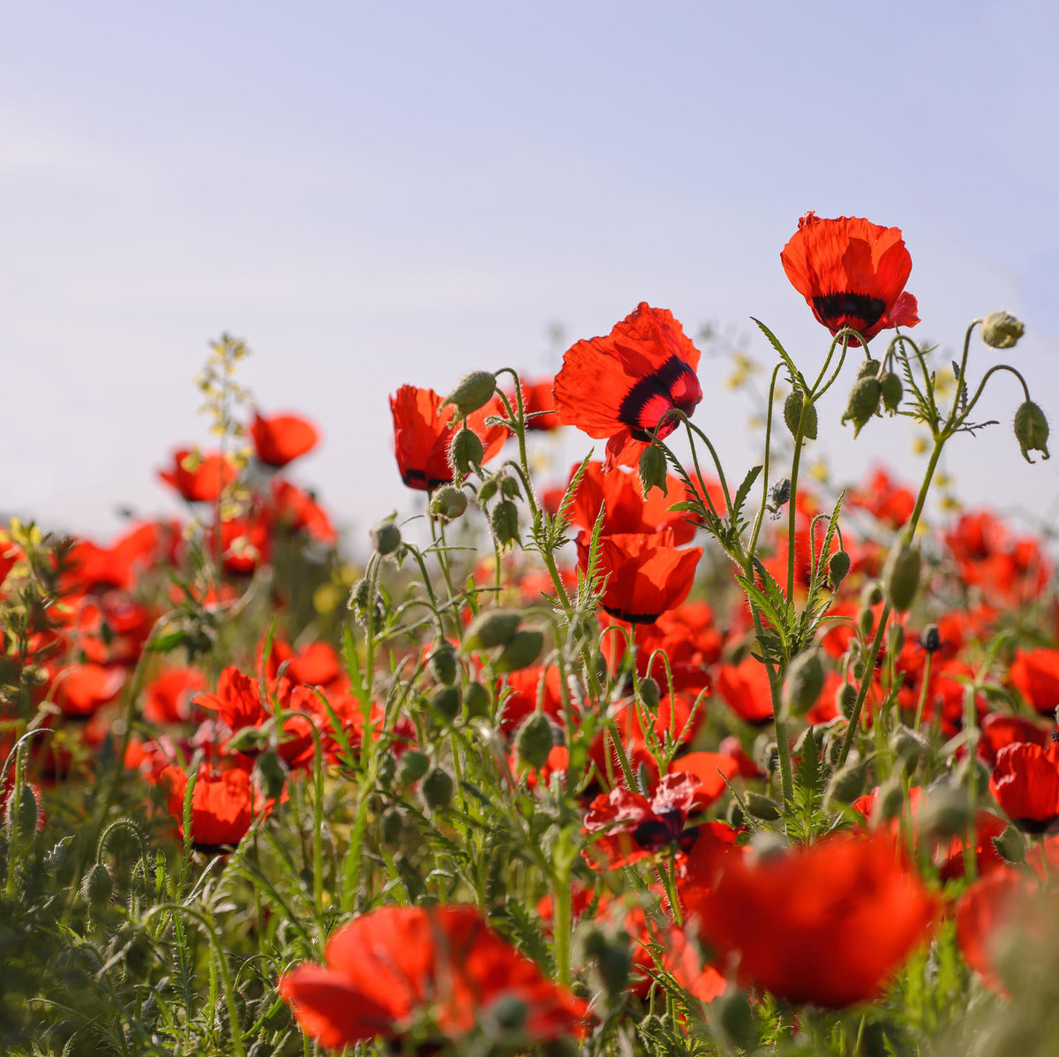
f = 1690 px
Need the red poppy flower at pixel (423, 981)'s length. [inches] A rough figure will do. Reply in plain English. Judging from the image, the red poppy flower at pixel (423, 981) is about 4 in long.
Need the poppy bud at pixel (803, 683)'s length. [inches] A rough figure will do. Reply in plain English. Judging from the image, the poppy bud at pixel (803, 683) is about 1 in long.
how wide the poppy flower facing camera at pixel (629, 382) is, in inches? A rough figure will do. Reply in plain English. The true width of the poppy flower facing camera at pixel (629, 382) is 3 in.
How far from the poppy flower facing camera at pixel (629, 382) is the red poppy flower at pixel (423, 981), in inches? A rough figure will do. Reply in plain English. The real-world distance between the red poppy flower at pixel (423, 981) and the poppy flower facing camera at pixel (629, 382) is approximately 13 in.
